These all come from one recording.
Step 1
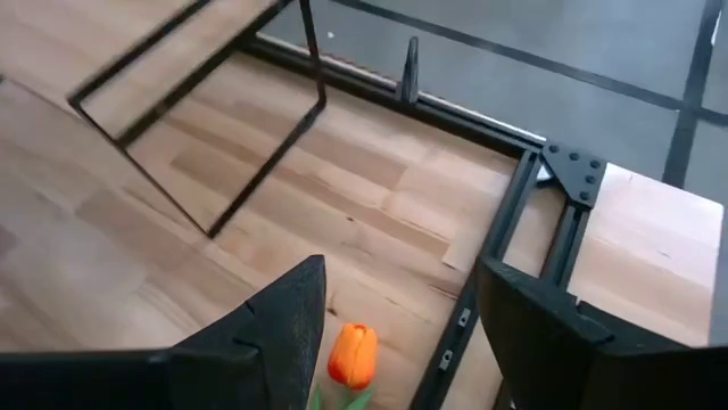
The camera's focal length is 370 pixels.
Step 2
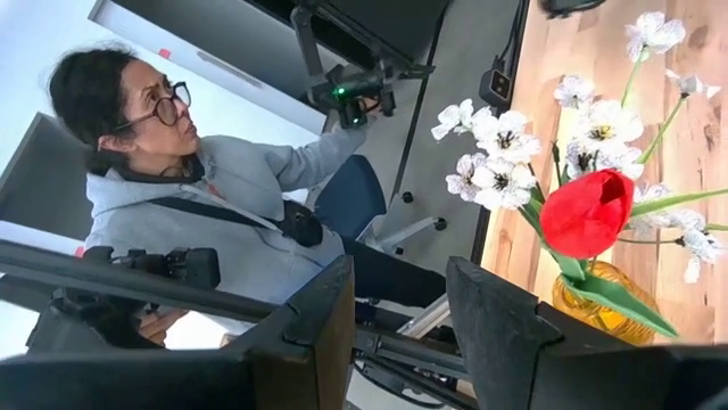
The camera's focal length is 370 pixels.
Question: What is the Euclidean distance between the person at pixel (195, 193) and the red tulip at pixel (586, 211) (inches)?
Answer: That's roughly 22.7 inches.

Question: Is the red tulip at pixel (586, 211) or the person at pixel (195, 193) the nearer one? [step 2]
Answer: the red tulip

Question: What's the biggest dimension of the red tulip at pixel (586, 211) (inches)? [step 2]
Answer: About 1.6 inches.

